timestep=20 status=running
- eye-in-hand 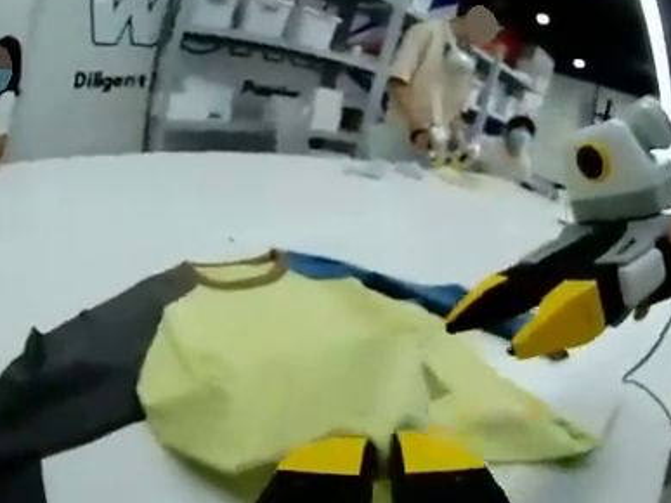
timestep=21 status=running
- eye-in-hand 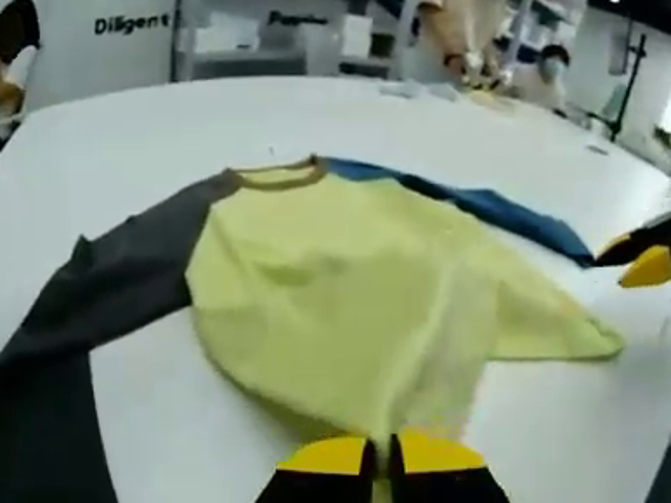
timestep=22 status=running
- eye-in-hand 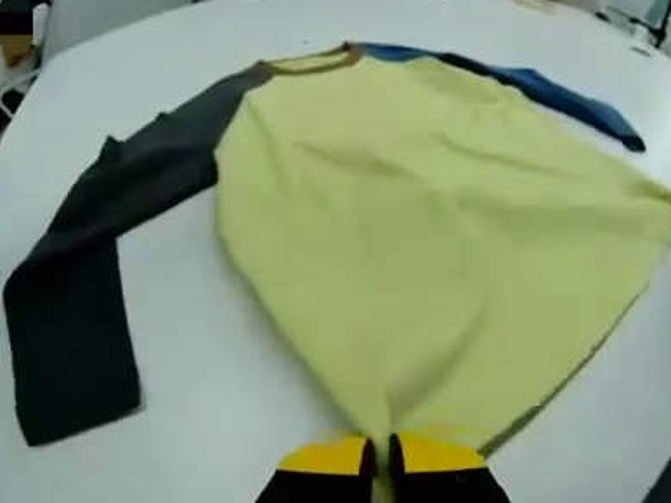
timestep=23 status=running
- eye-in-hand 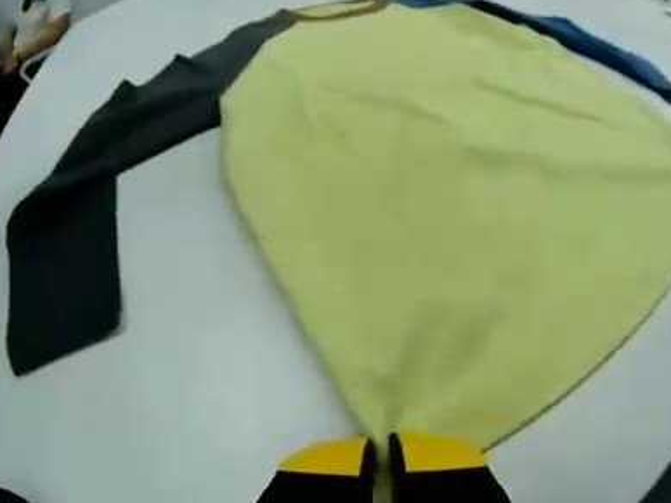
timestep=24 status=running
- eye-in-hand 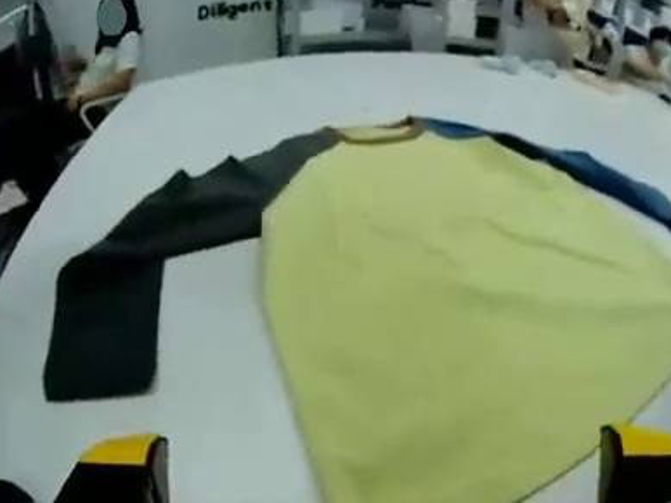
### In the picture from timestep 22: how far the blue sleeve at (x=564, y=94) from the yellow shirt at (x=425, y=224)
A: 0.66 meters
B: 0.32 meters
B: 0.32 meters

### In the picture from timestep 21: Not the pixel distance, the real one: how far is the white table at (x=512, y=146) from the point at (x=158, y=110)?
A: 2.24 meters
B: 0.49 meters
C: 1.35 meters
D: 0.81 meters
D: 0.81 meters

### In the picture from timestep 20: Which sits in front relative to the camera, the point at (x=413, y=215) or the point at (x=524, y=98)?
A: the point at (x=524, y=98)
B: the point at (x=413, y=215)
B: the point at (x=413, y=215)

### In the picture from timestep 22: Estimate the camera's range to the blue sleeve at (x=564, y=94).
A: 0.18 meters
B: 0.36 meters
B: 0.36 meters

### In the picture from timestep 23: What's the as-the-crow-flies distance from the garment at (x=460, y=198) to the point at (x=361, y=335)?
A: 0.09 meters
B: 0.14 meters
A: 0.09 meters

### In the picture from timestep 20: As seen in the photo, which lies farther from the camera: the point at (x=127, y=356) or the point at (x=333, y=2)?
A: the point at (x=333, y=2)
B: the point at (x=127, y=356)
A: the point at (x=333, y=2)

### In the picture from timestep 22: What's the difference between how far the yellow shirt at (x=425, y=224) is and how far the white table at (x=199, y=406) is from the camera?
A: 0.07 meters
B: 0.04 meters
A: 0.07 meters

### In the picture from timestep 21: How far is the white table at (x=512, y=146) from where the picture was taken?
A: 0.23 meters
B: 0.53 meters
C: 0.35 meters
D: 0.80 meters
D: 0.80 meters

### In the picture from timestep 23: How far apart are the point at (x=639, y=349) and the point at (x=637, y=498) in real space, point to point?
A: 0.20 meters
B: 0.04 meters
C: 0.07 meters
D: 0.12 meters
C: 0.07 meters

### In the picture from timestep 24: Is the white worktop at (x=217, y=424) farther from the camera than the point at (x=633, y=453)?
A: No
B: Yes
B: Yes

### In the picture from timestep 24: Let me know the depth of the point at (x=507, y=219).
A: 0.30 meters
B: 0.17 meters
A: 0.30 meters

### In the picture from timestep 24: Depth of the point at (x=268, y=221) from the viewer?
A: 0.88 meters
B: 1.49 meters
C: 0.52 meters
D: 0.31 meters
D: 0.31 meters

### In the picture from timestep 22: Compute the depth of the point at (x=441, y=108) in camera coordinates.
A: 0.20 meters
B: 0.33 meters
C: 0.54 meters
B: 0.33 meters

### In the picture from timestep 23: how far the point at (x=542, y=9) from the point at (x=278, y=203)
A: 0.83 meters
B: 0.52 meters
B: 0.52 meters

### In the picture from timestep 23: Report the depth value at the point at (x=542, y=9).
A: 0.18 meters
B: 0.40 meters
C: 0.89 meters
B: 0.40 meters

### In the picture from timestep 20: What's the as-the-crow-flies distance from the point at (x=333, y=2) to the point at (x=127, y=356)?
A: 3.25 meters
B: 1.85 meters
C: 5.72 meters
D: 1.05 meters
A: 3.25 meters

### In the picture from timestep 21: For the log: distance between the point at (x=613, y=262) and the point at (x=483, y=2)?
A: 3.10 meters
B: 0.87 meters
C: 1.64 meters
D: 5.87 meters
C: 1.64 meters

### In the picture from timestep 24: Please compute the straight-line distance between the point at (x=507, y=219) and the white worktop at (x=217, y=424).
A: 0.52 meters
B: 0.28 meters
B: 0.28 meters

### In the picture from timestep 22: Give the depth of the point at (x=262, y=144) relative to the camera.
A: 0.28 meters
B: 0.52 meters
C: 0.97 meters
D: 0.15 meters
A: 0.28 meters

